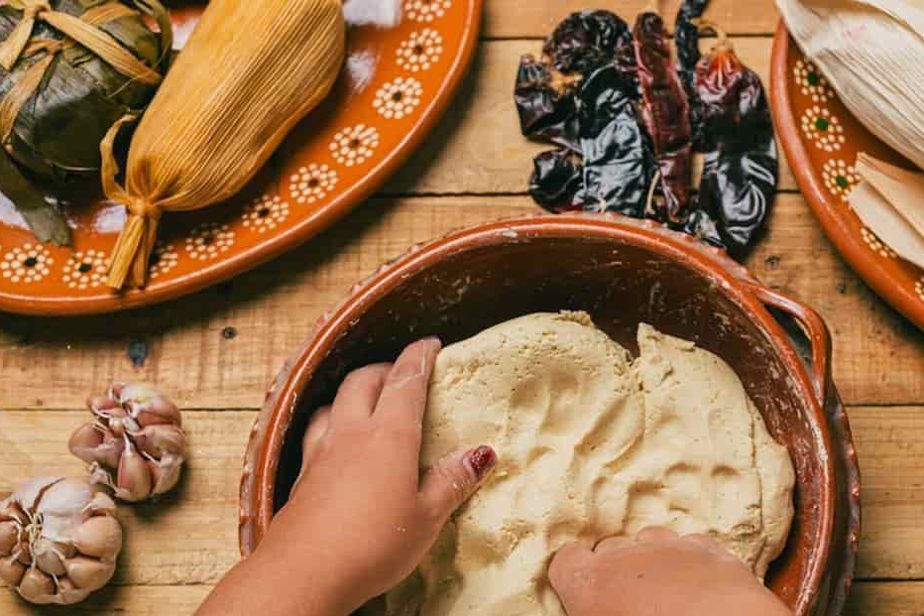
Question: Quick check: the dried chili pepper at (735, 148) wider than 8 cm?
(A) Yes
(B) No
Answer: B

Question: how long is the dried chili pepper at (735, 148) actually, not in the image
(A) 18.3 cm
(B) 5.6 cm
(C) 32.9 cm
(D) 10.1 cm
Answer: D

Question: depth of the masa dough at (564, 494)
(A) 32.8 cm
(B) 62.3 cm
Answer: B

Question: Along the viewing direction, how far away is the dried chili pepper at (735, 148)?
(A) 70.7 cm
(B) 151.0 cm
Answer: A

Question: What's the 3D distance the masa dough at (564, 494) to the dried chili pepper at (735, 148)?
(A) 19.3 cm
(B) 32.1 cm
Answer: A

